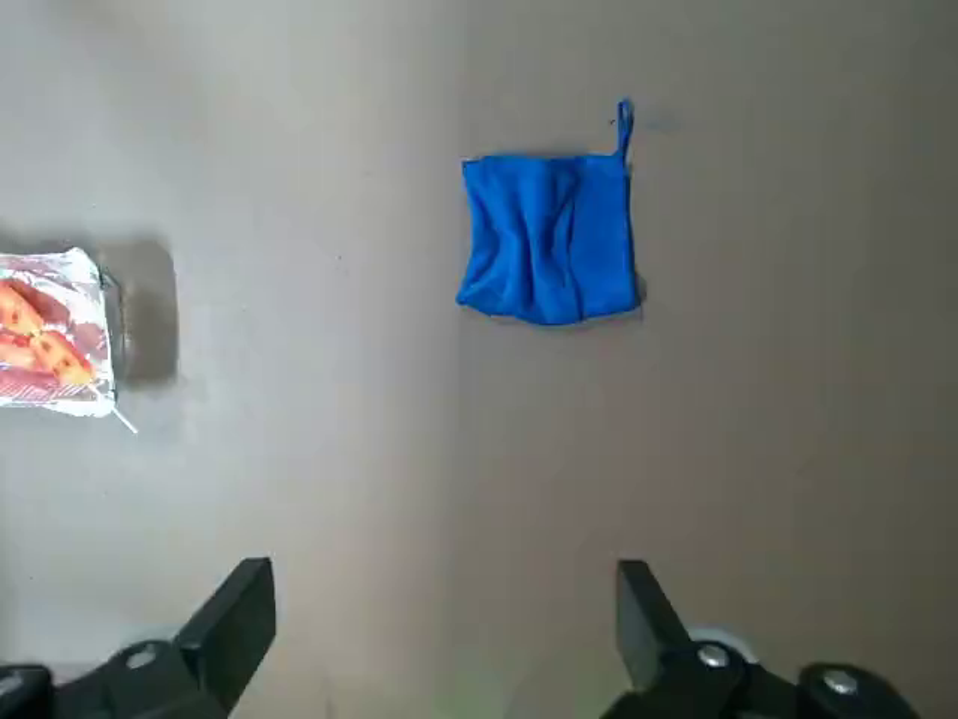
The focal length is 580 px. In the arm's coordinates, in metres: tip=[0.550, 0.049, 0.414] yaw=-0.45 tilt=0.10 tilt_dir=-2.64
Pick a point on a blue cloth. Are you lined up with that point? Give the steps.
Blue cloth: at (550, 262)
Going straight down, the gripper lands at: (497, 336)
Error right in the image ≈ 0.049 m
Error up in the image ≈ 0.069 m
Image right, in the arm's axes = (cos(yaw), sin(yaw)) = (cos(-0.45), sin(-0.45)) = (0.900, -0.435)
Image up, in the arm's axes = (-sin(yaw), cos(yaw)) = (0.435, 0.900)
Move = error right * image right + error up * image up = 0.049 * (0.900, -0.435) + 0.069 * (0.435, 0.900) = (0.074, 0.041) m
Goal = tip + move = (0.550, 0.049) + (0.074, 0.041) = (0.624, 0.090) m
Length of the move = sqrt(0.074^2 + 0.041^2) = 0.085 m
Lined up (within 0.02 m)? 0.085 >= 0.02, so no
